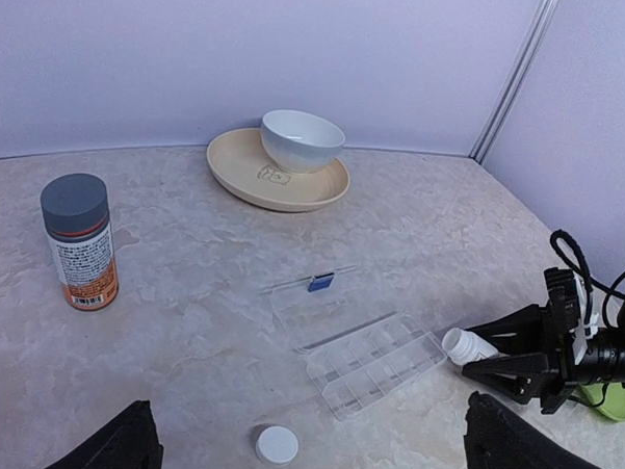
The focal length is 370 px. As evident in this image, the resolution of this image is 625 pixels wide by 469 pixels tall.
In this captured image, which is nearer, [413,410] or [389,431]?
[389,431]

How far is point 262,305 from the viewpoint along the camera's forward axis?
0.34m

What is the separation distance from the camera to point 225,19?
0.44 meters

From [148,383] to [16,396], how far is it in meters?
0.11

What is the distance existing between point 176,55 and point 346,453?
513 mm

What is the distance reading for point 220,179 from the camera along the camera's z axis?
1.420 feet

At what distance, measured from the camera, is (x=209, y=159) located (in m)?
0.45

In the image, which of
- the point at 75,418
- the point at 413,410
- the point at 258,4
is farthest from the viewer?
the point at 258,4

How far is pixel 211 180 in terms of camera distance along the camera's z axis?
0.47m

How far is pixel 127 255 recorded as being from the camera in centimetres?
33.1

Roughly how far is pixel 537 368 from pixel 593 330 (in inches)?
2.30

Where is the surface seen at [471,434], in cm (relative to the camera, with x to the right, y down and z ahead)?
(4.6, 5.7, 8.7)

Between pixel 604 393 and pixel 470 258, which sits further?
pixel 470 258

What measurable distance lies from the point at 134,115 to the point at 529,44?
33.64 inches

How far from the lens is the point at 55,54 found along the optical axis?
1.191 feet

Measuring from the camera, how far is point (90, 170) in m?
0.41

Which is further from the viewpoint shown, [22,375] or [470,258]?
[470,258]

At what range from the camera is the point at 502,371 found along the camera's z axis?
0.28 metres

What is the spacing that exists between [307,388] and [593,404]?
35.3 cm

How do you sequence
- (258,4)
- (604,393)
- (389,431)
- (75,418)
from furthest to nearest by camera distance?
(258,4) > (604,393) > (389,431) > (75,418)

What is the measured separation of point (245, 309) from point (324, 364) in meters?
0.09

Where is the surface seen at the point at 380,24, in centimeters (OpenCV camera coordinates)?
(11.4, -35.3, 54.3)

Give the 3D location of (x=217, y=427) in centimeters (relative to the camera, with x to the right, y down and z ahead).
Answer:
(-6.8, 14.0, 23.4)
